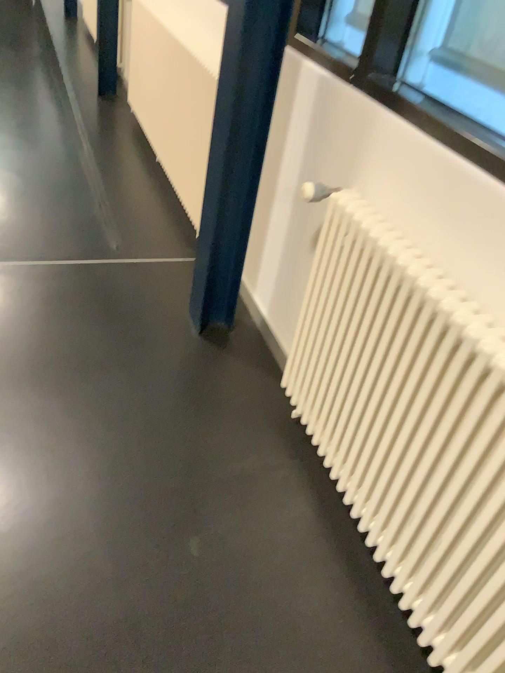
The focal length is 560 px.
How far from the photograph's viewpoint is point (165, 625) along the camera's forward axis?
1.37m

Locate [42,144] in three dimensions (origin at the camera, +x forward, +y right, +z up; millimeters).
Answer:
(3963, -1486, 1311)

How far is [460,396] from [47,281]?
189 cm

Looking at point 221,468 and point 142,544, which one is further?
point 221,468

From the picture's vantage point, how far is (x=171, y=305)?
2.46m

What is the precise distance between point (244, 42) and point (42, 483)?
4.86 feet

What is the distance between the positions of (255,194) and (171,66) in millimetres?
1541

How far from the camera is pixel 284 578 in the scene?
152 centimetres

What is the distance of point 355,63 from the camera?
5.67ft

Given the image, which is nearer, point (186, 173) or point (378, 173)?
point (378, 173)

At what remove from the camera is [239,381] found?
2.14 metres

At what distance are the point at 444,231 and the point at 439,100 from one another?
512 millimetres

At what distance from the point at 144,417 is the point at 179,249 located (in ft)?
3.81

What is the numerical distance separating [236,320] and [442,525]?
138 centimetres

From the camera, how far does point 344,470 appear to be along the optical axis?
1.68 metres

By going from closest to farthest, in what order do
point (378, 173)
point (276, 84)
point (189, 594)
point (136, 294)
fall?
point (189, 594)
point (378, 173)
point (276, 84)
point (136, 294)

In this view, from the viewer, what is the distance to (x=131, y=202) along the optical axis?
320 cm

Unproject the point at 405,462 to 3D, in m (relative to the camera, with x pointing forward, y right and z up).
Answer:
(1.38, 0.38, -0.33)

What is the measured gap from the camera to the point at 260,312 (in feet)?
8.03

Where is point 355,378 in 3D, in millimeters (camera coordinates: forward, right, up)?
(1576, 292, -139)

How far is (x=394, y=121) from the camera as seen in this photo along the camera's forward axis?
1492 millimetres

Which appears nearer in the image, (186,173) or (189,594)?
(189,594)

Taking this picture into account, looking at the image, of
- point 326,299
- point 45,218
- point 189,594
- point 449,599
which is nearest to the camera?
point 449,599
